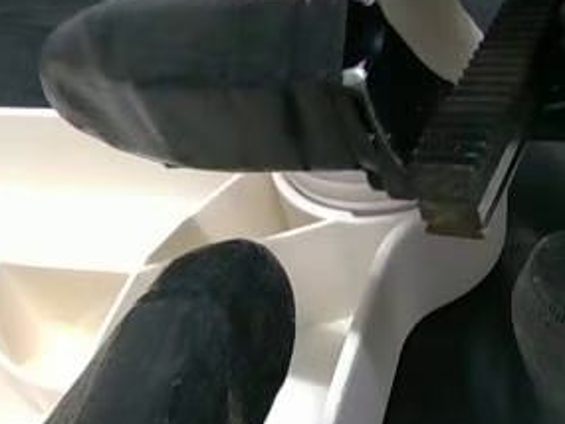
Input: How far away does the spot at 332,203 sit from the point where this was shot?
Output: 163 mm.
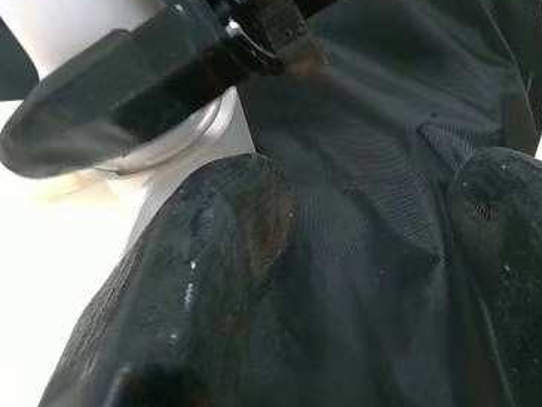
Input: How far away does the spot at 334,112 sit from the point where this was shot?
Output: 216 mm.
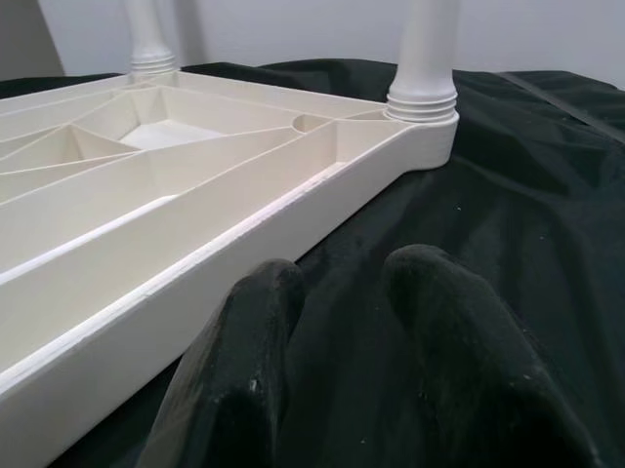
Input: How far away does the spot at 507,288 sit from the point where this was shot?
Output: 152 mm.
